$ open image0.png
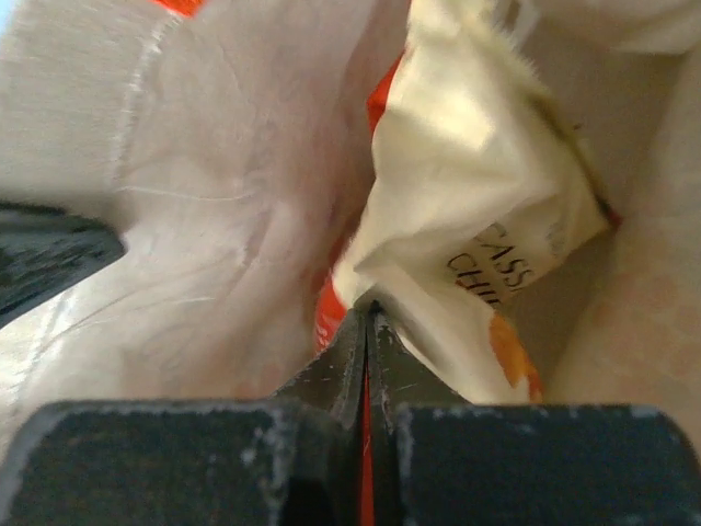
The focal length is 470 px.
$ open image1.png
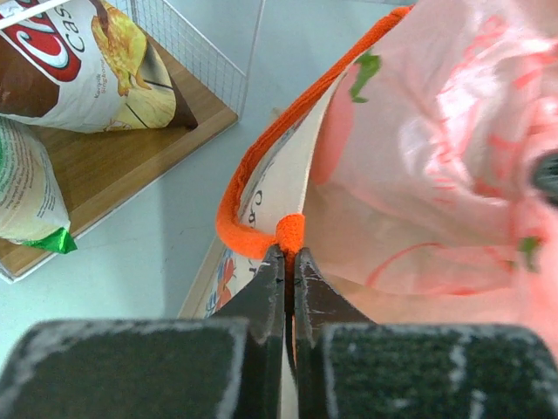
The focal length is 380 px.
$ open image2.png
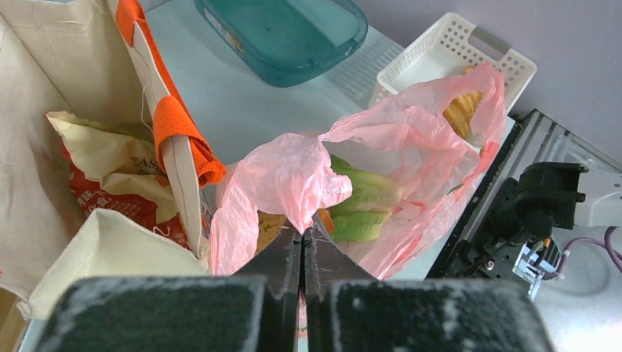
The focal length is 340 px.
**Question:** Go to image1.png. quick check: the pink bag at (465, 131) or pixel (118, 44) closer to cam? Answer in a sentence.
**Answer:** Comparing the pink bag at (465, 131) with pixel (118, 44), the nearer to the camera is the pink bag at (465, 131).

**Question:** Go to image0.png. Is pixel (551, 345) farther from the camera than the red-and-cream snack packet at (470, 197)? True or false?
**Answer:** true

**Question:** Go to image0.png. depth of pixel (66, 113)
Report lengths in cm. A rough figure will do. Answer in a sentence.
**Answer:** Pixel (66, 113) has a depth from the camera of 9 cm.

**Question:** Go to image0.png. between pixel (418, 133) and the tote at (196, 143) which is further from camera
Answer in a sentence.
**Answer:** Ranking pixel (418, 133) and the tote at (196, 143) by depth, the farther comes out as pixel (418, 133).

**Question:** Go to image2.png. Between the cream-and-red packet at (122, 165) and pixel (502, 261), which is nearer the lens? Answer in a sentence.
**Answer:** Pixel (502, 261) and the cream-and-red packet at (122, 165) differ in depth, and the closer of them is the cream-and-red packet at (122, 165).

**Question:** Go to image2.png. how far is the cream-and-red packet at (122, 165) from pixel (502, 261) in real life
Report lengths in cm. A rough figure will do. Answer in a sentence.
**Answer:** The straight-line distance between pixel (502, 261) and the cream-and-red packet at (122, 165) is 55 cm.

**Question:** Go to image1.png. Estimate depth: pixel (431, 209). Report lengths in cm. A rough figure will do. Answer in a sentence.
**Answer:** The range from the camera to pixel (431, 209) is 17 cm.

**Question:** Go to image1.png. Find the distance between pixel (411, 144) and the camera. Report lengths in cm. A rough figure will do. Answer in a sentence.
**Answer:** Seen from the camera, pixel (411, 144) lies at a depth of 18 cm.

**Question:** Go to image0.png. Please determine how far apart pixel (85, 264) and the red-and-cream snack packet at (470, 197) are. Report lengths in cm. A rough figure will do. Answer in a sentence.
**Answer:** From pixel (85, 264) to the red-and-cream snack packet at (470, 197) it is 10 cm.

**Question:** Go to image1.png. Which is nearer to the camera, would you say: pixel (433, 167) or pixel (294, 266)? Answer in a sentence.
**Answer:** Of pixel (294, 266) and pixel (433, 167), the one nearer the lens is pixel (294, 266).

